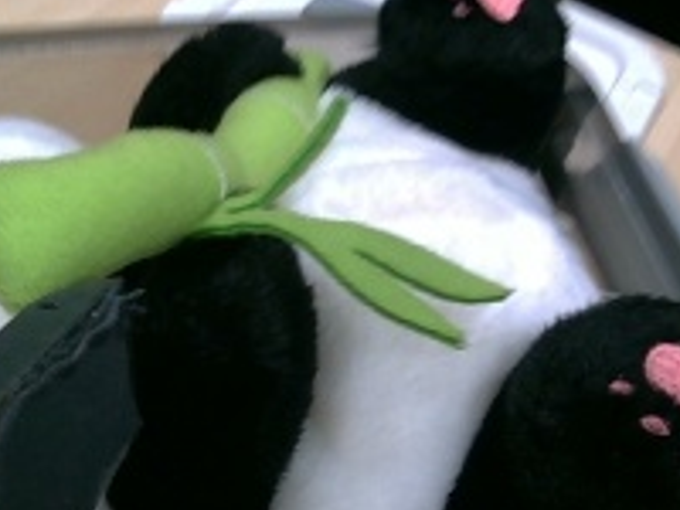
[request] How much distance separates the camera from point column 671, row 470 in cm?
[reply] 10.8
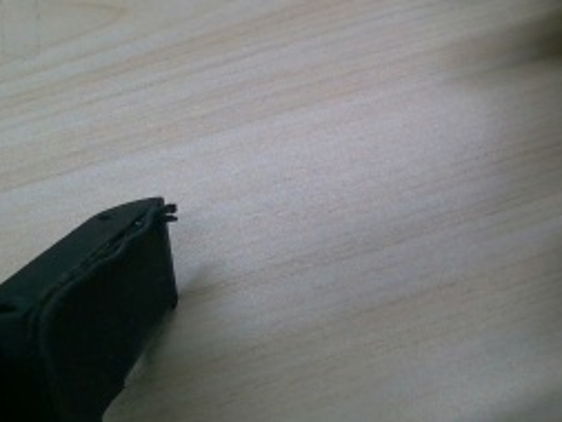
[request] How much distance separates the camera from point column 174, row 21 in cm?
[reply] 13.8
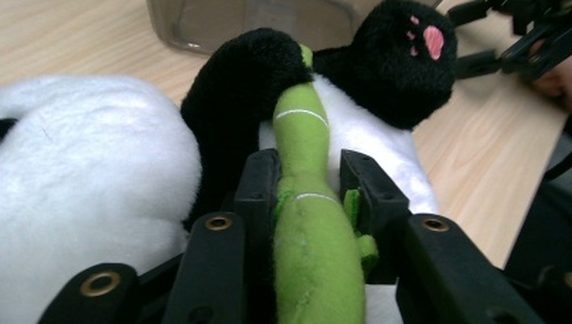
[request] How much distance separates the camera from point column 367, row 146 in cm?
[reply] 12.2
